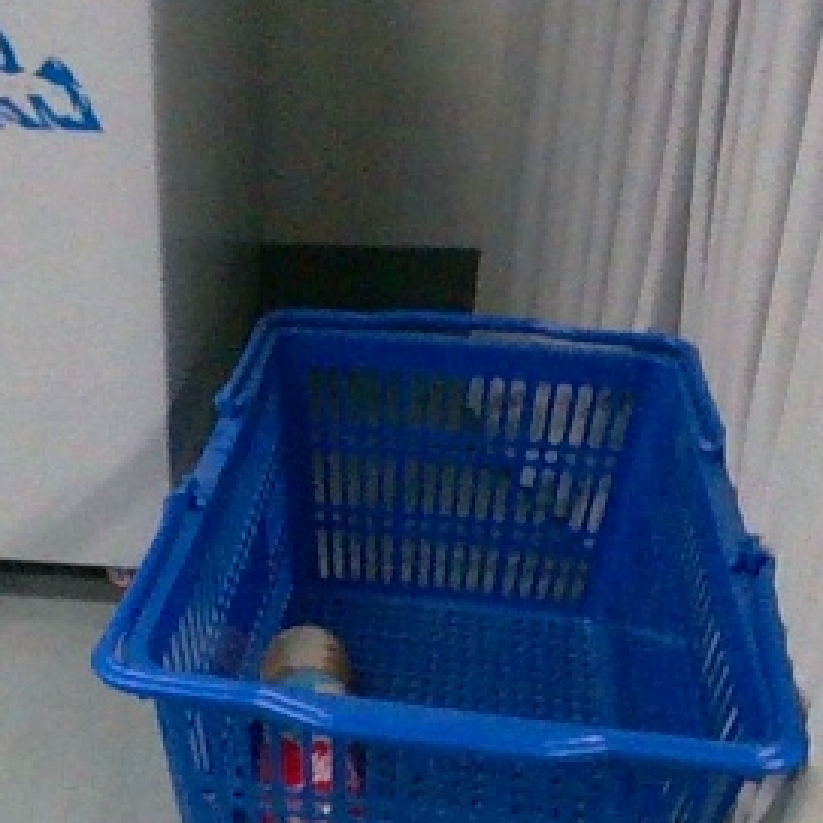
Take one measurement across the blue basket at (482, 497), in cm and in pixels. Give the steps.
Real size ≈ 32.7 cm
Edge pixels: (118, 611), (791, 689)
Size in pixels = sqrt((791 - 118)^2 + (689 - 611)^2) = 678 px
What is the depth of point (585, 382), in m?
0.867
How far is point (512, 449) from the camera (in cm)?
90.6
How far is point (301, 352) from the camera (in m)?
0.885
